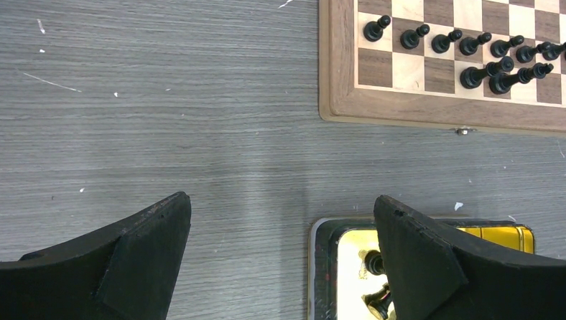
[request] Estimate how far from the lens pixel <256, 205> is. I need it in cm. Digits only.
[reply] 24.5
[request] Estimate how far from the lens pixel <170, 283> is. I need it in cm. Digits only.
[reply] 12.4
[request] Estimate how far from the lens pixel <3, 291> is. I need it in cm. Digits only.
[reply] 5.1
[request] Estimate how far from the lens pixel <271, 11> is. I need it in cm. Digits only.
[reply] 26.0
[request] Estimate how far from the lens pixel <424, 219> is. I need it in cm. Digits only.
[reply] 10.4
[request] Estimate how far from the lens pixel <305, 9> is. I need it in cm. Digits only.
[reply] 26.7
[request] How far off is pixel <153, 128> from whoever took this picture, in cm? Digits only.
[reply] 23.3
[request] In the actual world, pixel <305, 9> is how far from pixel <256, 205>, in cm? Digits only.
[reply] 17.1
